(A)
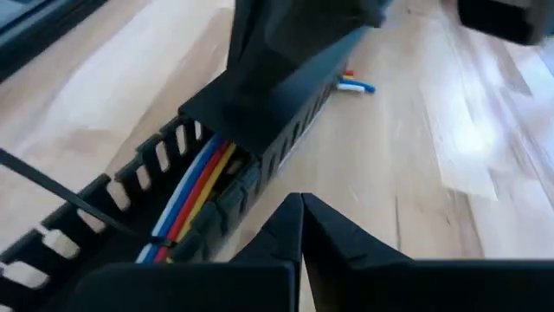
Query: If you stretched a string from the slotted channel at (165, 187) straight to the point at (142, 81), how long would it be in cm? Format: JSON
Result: {"answer_cm": 9.8}
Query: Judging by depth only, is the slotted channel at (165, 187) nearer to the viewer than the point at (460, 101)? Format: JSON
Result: {"answer": true}
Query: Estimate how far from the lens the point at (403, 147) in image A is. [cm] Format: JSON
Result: {"answer_cm": 21.4}
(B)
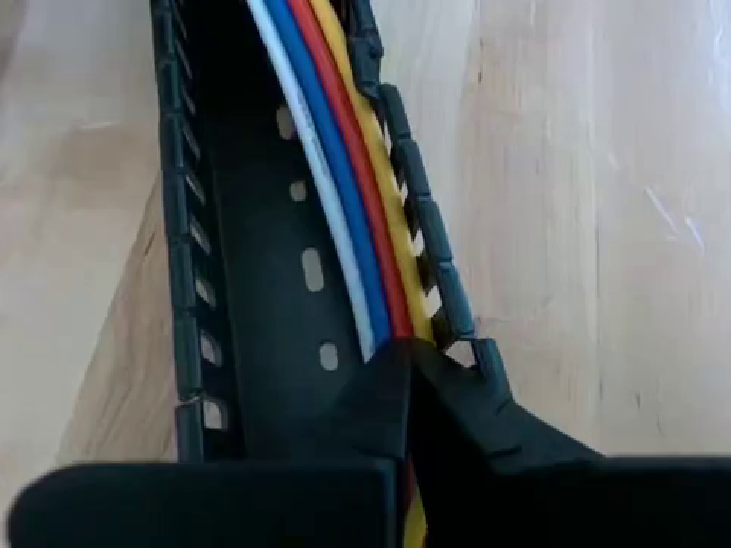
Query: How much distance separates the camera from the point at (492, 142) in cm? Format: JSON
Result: {"answer_cm": 11.3}
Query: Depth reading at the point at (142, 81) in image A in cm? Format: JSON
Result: {"answer_cm": 20.5}
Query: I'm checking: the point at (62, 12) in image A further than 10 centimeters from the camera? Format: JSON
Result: {"answer": true}
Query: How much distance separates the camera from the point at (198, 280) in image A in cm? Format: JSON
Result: {"answer_cm": 3.5}
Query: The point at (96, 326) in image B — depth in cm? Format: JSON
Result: {"answer_cm": 9.7}
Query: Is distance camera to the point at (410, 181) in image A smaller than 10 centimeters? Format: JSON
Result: {"answer": false}
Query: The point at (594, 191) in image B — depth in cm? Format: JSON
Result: {"answer_cm": 11.1}
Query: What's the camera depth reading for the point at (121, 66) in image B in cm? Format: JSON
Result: {"answer_cm": 11.3}
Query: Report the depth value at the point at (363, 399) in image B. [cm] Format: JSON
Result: {"answer_cm": 7.5}
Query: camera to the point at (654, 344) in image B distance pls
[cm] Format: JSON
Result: {"answer_cm": 10.3}
